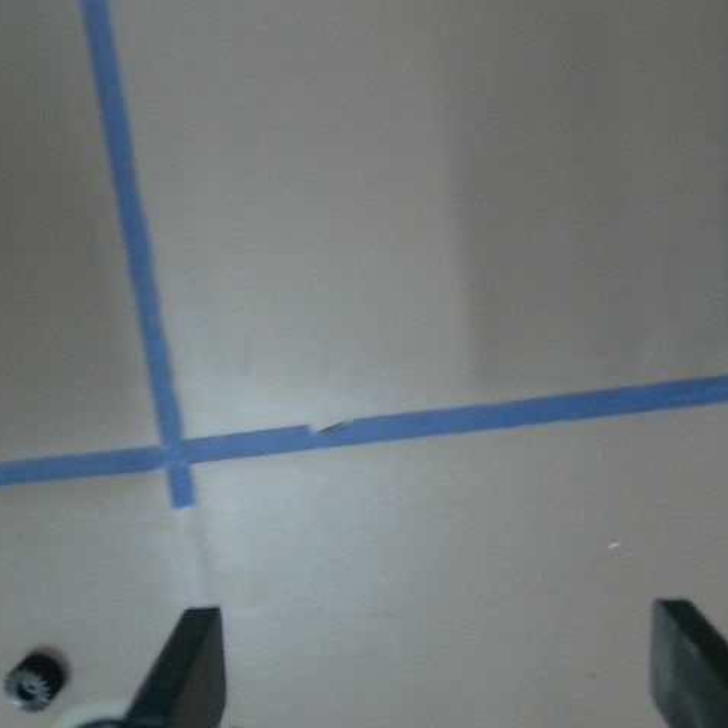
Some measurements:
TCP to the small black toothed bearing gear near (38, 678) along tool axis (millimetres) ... 126
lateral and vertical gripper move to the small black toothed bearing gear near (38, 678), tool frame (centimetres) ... left by 15.6 / down by 8.9
